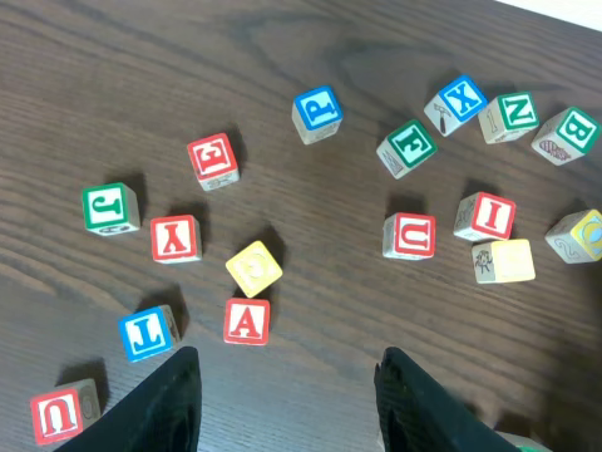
Q: In image pixels, stepping by dx = x of the blue-lettered cube seen at [457, 102] minus x of the yellow cube seen at [253, 269] moves you which way, left or right?
A: right
Q: Which direction, right or left, must x grow across the image so that the blue-lettered cube seen at [457, 102] gets a larger x than the yellow cube seen at [253, 269]?
A: right
